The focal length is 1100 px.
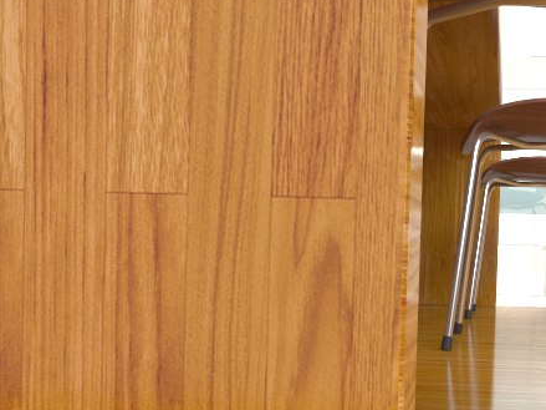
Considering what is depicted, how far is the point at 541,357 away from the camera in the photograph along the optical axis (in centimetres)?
164

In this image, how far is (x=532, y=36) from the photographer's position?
927 cm

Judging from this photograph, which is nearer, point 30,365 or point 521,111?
point 30,365

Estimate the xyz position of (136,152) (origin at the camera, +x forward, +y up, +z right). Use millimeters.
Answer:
(325, 15, -39)

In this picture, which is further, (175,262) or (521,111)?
(521,111)

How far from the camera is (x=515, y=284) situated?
3.49 meters

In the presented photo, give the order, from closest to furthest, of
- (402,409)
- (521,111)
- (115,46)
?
(402,409)
(115,46)
(521,111)

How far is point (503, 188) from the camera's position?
351 centimetres

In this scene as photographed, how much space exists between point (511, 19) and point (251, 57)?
9351 millimetres

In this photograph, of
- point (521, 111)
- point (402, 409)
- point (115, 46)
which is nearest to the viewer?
point (402, 409)

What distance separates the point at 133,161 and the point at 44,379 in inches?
2.7

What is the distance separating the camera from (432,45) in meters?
2.16

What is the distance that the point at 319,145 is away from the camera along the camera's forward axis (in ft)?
1.03

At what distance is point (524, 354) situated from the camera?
1677mm

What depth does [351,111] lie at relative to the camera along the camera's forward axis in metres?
0.31

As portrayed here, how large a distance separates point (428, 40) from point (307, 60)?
1837 millimetres

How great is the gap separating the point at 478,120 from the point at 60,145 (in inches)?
59.3

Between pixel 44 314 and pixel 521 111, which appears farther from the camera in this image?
pixel 521 111

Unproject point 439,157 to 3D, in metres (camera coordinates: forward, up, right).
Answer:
(3.42, 0.15, 0.52)

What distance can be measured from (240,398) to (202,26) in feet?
0.35

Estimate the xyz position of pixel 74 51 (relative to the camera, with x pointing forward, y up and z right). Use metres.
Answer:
(0.33, 0.04, -0.06)

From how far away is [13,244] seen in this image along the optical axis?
331mm

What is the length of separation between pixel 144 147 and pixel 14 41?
0.05 meters
